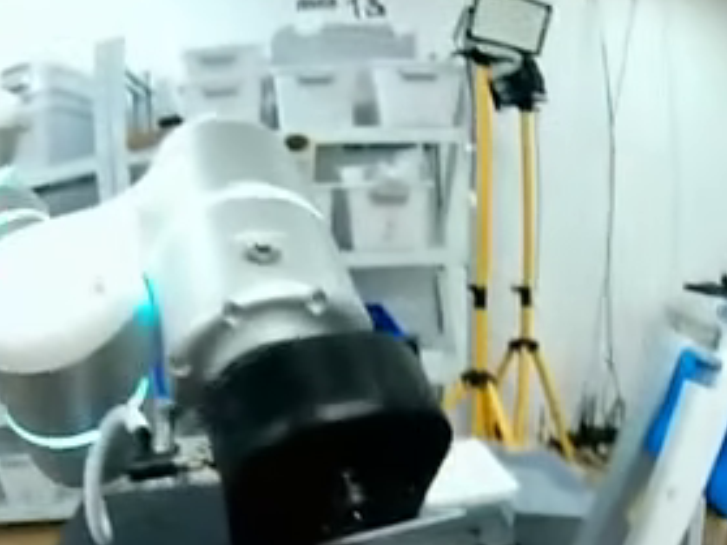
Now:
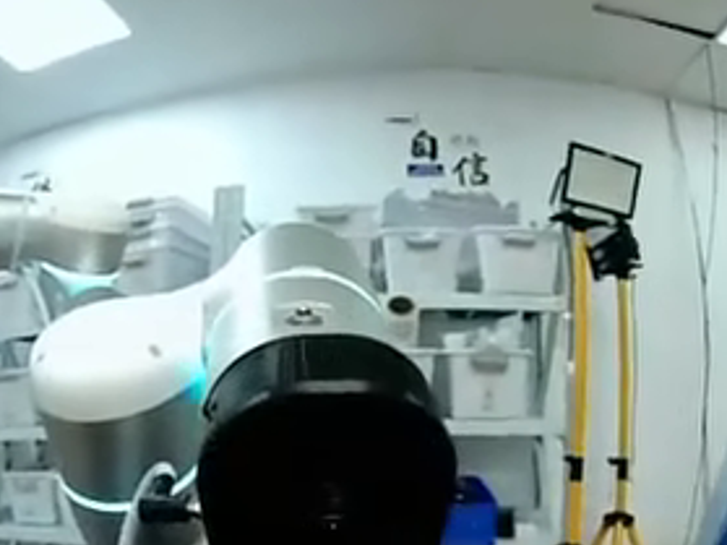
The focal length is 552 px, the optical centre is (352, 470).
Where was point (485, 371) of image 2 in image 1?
[385, 203]
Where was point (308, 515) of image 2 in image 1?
[331, 506]
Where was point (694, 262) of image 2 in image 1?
[602, 97]
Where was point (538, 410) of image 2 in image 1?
[439, 240]
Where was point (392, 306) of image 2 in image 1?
[291, 147]
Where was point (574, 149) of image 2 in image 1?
out of view
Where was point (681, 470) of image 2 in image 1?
[585, 296]
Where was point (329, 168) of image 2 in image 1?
[215, 8]
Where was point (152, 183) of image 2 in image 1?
[27, 46]
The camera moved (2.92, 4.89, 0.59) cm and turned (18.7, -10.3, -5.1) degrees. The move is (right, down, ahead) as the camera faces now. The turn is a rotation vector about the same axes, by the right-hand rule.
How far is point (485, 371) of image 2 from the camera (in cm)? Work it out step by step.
Same point in image 1: (385, 203)
Lens distortion: too large to triangulate
Estimated depth: about 172.8 cm
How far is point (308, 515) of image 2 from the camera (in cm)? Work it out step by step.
Same point in image 1: (331, 506)
Lens distortion: small
With the camera's turn undone = (331, 506) rotated by (-18.7, 10.3, 5.1) degrees = (422, 702)
Parallax in y = 702 - 515 = 187 px
Pixels from centre = 702 - 470 = 232 px
Depth = (focal length * move down - pixels from centre * move ahead) / parallax = (552 * 4.89 - 232 * 0.59) / 187 = (2699.28 - 136.88) / 187 = 2562.4 / 187 = 13.7 cm
